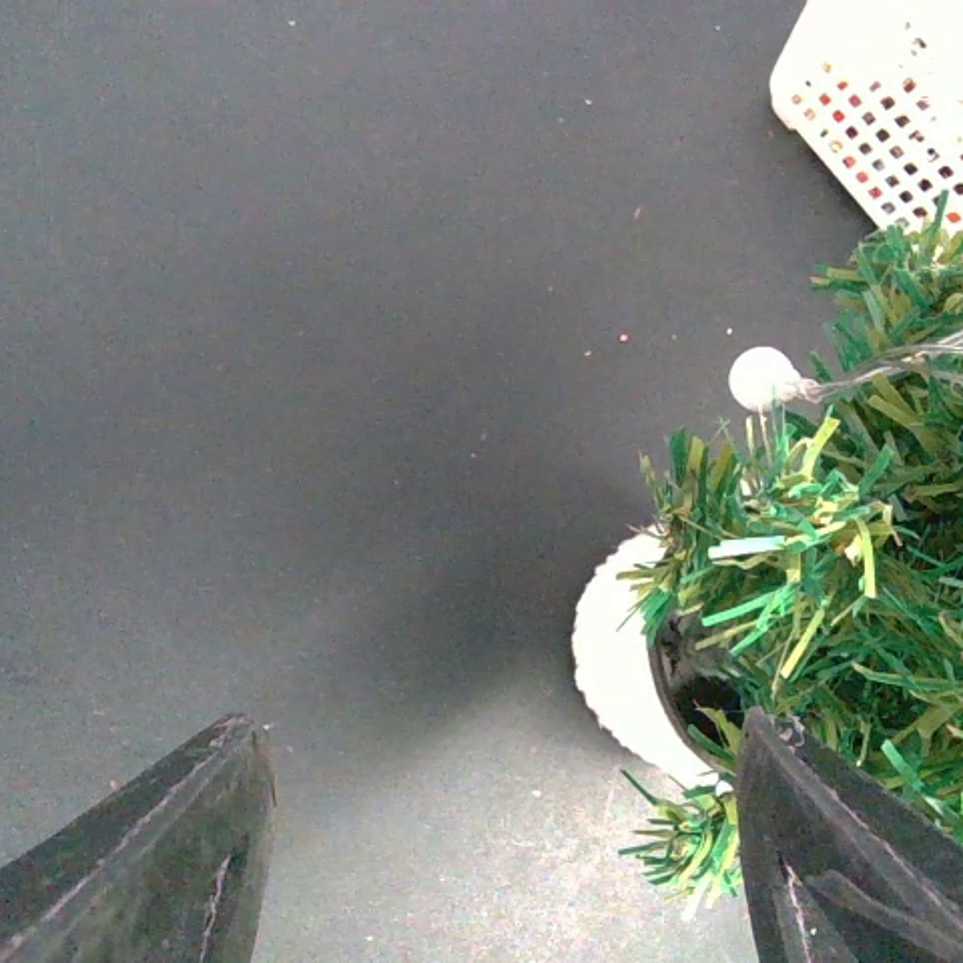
Q: Which direction, up or down in its own view, must the hand go to point right at the white bulb at (765,380)?
A: up
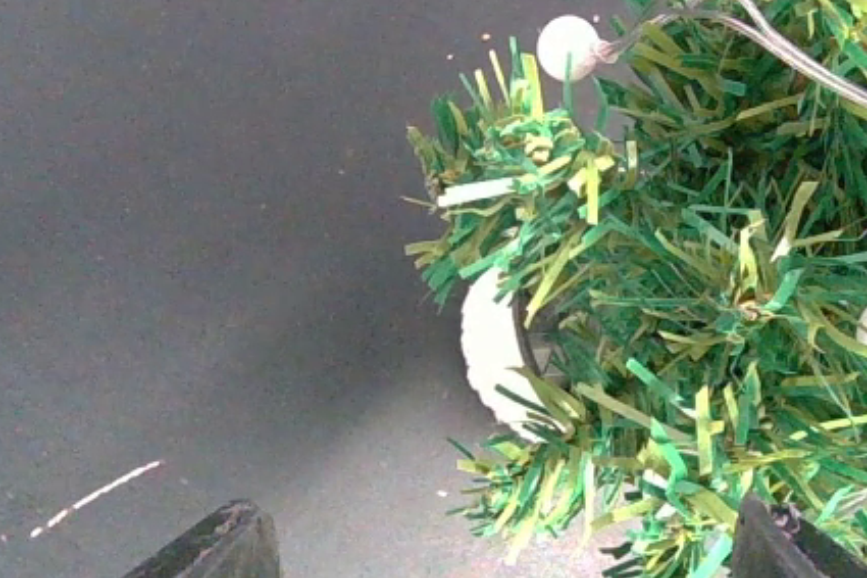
Q: Which direction, up or down in its own view, must the hand go to point right at the white bulb at (570,39)?
A: up
